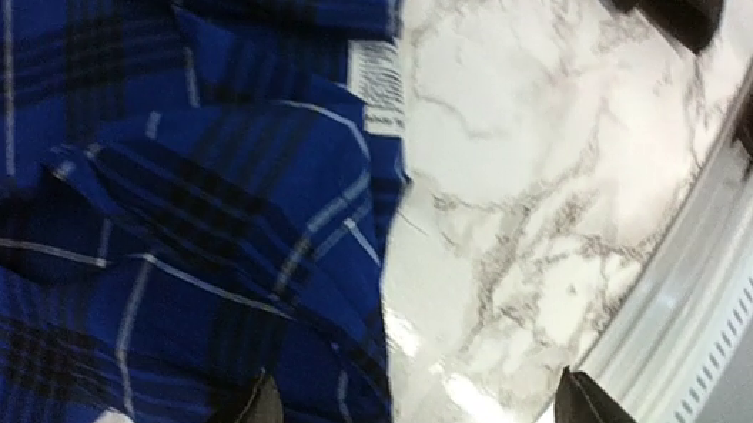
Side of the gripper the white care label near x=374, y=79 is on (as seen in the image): left
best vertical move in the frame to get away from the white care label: down
